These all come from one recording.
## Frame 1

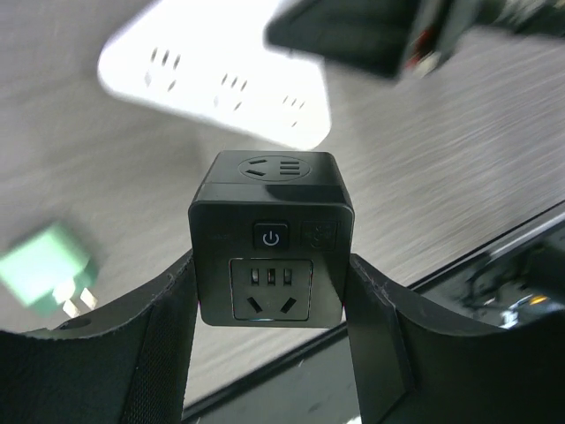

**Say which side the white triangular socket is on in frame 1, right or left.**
Left

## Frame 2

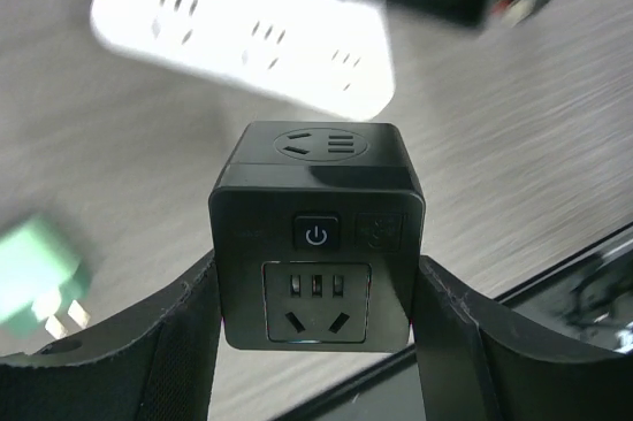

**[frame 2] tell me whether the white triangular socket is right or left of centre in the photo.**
Left

